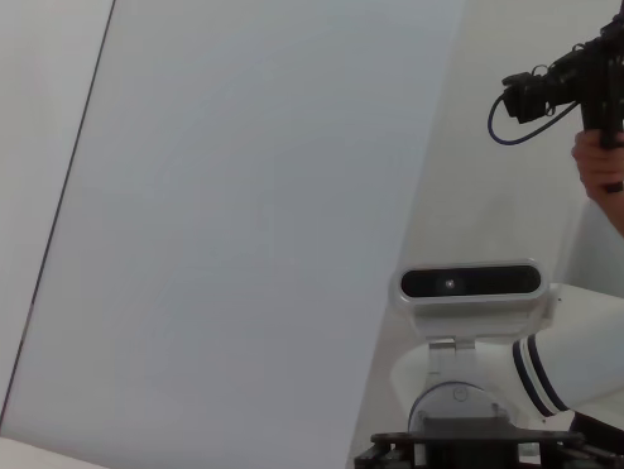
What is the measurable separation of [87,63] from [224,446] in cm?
45.5

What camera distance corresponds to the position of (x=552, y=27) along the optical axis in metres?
1.72

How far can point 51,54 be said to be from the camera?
807 millimetres

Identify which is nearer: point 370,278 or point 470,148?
point 370,278

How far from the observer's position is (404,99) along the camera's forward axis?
89.1 cm

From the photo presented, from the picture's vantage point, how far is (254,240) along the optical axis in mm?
878

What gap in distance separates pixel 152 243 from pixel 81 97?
183 millimetres

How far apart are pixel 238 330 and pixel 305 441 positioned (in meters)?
0.15

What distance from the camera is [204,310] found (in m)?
0.87

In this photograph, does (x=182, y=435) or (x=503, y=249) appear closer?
(x=182, y=435)

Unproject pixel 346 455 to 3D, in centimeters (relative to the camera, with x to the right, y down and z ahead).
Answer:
(3.9, 25.0, 86.7)

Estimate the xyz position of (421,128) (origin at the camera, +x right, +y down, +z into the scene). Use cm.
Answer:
(12.7, -12.3, 89.0)

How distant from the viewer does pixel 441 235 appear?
1663mm

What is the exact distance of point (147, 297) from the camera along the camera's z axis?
0.87m

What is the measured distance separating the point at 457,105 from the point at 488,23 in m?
0.20

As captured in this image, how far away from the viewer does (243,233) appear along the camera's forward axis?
2.881 ft

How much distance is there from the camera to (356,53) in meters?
0.89

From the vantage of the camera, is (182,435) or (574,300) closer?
(182,435)

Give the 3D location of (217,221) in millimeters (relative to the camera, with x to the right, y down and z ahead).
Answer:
(-107, -14, 878)

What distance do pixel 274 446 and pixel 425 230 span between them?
876mm

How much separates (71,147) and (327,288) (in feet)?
1.09
